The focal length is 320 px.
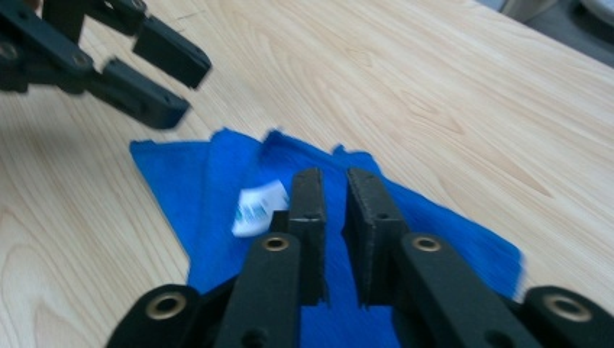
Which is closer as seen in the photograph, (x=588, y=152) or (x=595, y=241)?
(x=595, y=241)

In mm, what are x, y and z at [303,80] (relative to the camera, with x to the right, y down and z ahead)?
(-2, -81, 269)

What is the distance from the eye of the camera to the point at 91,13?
0.165m

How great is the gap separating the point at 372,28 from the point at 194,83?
0.211 metres

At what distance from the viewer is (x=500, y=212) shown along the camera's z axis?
0.670 ft

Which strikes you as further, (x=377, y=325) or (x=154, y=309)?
(x=377, y=325)

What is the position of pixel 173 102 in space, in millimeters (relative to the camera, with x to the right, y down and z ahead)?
(-65, -35, 152)

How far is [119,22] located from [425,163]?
8.27 inches

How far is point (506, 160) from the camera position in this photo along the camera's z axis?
229 mm

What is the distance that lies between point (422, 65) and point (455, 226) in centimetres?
16.3

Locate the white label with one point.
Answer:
[257,208]

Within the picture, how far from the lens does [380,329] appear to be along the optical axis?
6.29 inches

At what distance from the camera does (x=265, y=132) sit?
0.234 meters

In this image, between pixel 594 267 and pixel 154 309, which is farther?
pixel 594 267

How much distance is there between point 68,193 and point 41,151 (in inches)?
1.83

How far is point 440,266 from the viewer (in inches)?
2.50

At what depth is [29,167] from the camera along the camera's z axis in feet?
0.684

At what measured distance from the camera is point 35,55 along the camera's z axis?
0.125m
